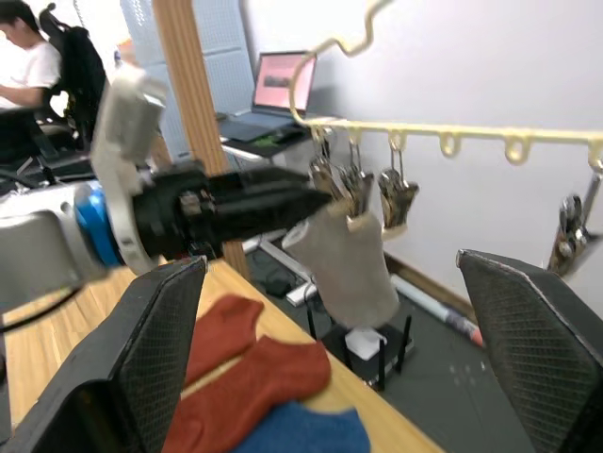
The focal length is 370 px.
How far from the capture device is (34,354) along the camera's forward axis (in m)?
0.439

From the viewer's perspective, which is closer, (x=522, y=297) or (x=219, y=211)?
(x=522, y=297)

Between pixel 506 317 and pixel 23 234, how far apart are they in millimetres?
224

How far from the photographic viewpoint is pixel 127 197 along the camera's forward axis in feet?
0.664

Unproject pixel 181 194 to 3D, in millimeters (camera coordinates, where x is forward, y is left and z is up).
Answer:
(212, 70, 16)

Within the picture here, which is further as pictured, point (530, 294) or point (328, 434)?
point (328, 434)

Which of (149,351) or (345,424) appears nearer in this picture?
(149,351)

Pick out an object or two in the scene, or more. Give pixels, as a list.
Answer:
- hanging grey sock (350, 265)
- person (28, 66)

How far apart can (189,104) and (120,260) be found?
349mm

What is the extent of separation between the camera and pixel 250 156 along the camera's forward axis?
112.3cm

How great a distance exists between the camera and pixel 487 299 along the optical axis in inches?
3.58

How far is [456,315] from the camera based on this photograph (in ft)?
3.929

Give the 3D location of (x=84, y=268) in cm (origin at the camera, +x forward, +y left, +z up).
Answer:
(21.5, 12.9, -2.8)

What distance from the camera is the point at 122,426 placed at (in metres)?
0.061

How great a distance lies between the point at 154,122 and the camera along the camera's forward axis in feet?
0.606

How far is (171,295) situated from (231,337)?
0.389 m

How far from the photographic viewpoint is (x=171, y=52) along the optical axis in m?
0.475

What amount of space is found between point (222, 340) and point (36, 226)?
0.943 ft
